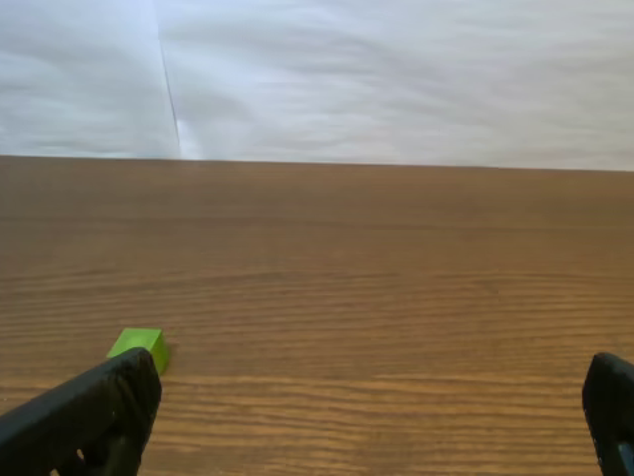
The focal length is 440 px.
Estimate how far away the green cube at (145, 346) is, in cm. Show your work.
Actual span ~ 3.4 cm
Edges: (118, 337), (167, 354)
Span in the image = sqrt((167 - 118)**2 + (354 - 337)**2) = 52 px
Depth = focal length * actual span / span in the image = 440 * 3.4 / 52 = 28.8 cm
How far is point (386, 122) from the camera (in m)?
0.615
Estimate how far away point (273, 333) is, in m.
0.348
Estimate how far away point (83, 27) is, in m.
0.532
